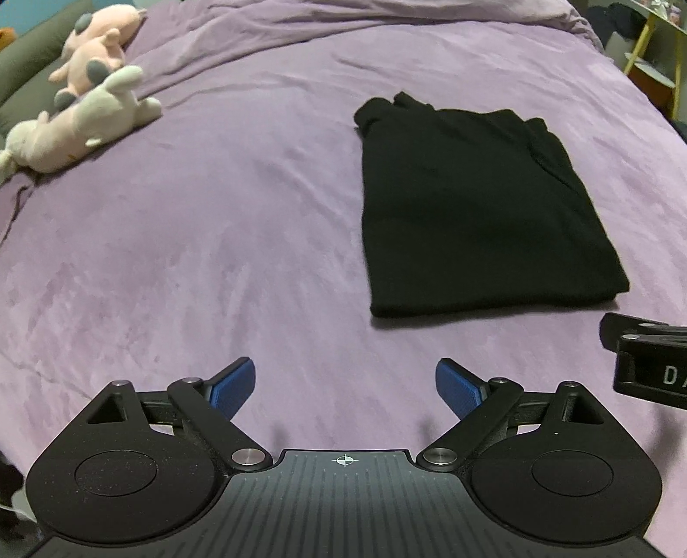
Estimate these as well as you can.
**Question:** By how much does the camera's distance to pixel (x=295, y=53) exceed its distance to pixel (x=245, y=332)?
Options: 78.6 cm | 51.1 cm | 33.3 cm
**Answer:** 33.3 cm

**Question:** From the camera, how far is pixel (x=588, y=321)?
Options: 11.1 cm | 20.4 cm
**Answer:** 20.4 cm

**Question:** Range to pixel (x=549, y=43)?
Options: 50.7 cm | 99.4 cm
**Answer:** 50.7 cm

